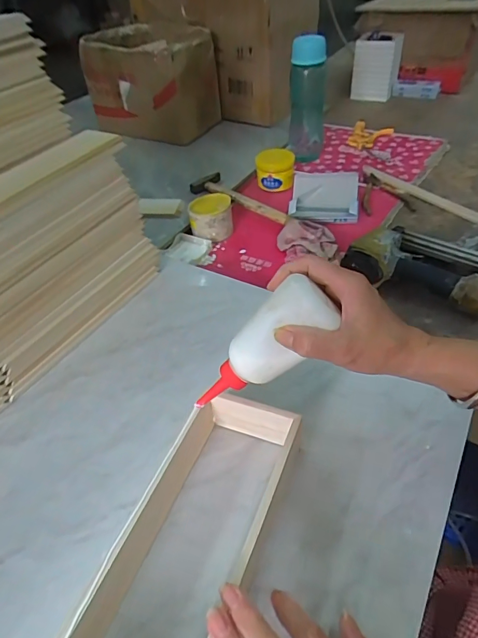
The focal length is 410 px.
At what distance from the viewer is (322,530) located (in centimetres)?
36.7

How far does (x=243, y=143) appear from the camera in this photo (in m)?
1.036

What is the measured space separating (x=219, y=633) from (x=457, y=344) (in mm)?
275

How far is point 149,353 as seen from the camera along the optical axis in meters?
0.528

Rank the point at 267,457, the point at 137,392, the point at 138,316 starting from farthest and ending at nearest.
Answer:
the point at 138,316
the point at 137,392
the point at 267,457

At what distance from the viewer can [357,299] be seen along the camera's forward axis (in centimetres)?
33.6

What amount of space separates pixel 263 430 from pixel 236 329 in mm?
167

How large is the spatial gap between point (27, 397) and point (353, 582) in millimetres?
403

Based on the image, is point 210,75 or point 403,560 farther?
point 210,75

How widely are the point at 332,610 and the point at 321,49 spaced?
884 mm

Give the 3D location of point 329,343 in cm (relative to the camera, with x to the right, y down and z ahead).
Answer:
(7.2, 1.9, 32.3)

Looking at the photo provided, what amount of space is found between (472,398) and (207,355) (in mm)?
300

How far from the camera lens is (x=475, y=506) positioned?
2.665ft

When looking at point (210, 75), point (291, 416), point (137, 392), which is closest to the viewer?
point (291, 416)

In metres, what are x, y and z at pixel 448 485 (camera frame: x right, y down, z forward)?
(0.194, 0.154, 0.377)

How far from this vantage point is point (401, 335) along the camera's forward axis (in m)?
0.332

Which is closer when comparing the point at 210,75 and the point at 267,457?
the point at 267,457

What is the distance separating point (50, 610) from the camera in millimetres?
337

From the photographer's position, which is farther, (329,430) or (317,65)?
(317,65)

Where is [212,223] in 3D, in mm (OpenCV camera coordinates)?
(-47, -166, 710)

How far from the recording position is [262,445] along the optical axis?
1.404ft

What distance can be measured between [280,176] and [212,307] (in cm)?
38.5

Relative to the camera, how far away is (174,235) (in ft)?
2.434
